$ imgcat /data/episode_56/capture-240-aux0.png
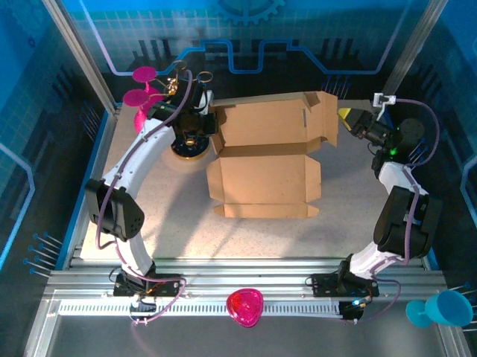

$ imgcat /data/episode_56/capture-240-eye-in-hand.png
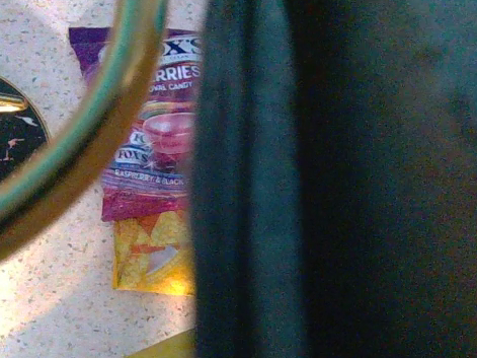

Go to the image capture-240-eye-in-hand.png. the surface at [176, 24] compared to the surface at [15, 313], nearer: the surface at [15, 313]
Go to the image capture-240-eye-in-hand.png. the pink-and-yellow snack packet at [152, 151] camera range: 296 millimeters
